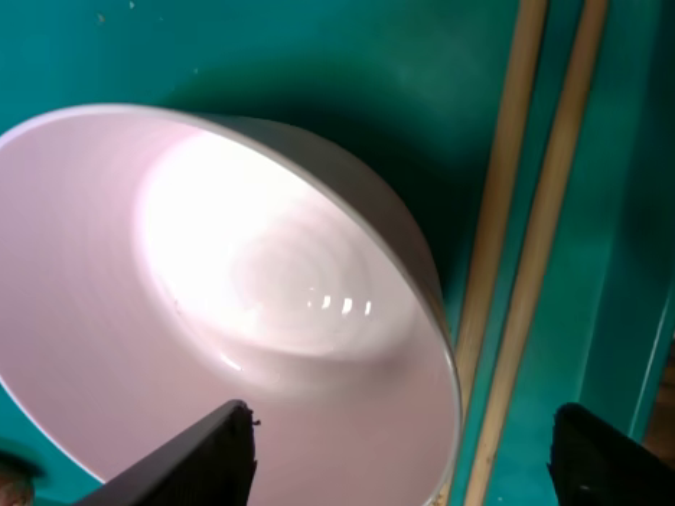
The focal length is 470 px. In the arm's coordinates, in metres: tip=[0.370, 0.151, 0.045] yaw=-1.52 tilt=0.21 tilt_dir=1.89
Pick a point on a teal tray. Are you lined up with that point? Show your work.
Teal tray: pixel (374, 71)
Where the gripper would land: (428, 322)
Gap right in the image ~ -0.017 m
Gap up in the image ~ 0.062 m
Image right, in the arm's axes = (cos(yaw), sin(yaw)) = (cos(-1.52), sin(-1.52)) = (0.051, -0.999)
Image up, in the arm's axes = (-sin(yaw), cos(yaw)) = (0.999, 0.051)
Move = gap right * image right + gap up * image up = -0.017 * (0.051, -0.999) + 0.062 * (0.999, 0.051) = (0.061, 0.020) m
New position = tip + move = (0.370, 0.151) + (0.061, 0.020) = (0.431, 0.171) m
Distance to move = sqrt(0.061**2 + 0.020**2) = 0.064 m
Lined up (within 0.02 m)? 0.064 >= 0.02, so no
